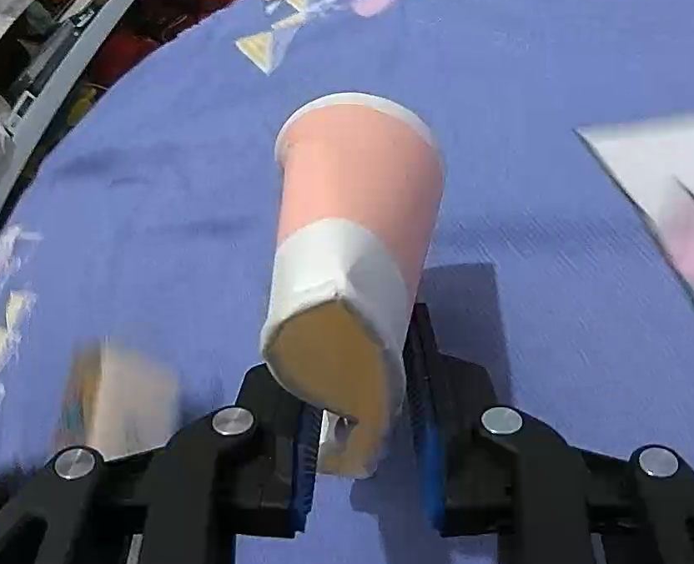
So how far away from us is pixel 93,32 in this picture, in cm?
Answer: 98.5 centimetres.
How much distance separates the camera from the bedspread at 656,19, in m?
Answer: 0.177 metres.
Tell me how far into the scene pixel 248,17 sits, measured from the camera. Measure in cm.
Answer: 44.0 centimetres.
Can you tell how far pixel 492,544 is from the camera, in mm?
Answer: 129 millimetres.
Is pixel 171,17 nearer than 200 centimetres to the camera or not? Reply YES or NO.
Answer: YES.
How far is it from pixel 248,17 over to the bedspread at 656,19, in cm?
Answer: 37.8 centimetres.
